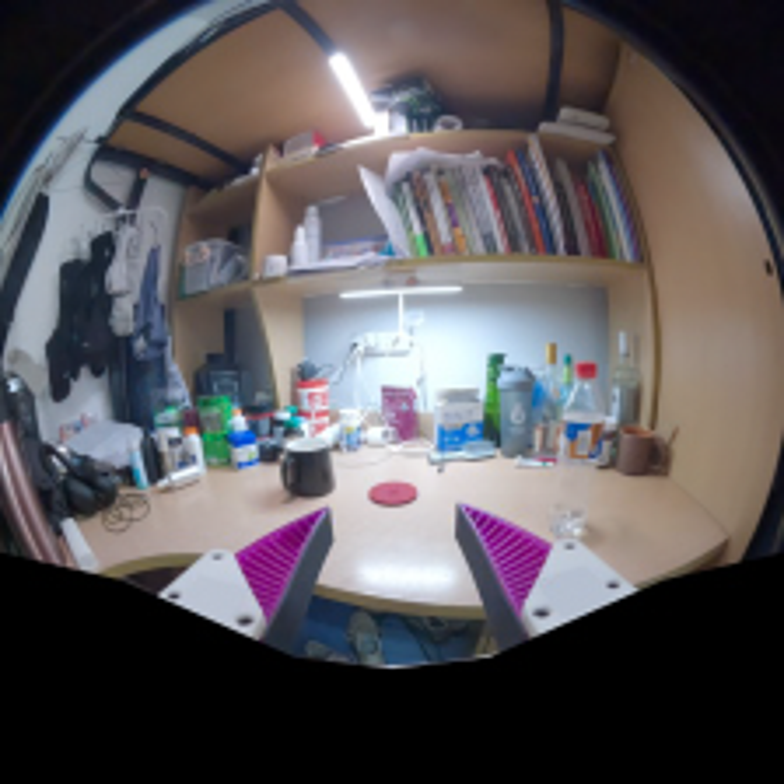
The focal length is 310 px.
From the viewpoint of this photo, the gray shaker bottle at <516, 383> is 27.1 inches away.
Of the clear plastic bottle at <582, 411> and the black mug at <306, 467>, the black mug is less tall.
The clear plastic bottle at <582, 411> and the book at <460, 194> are 22.7 inches apart.
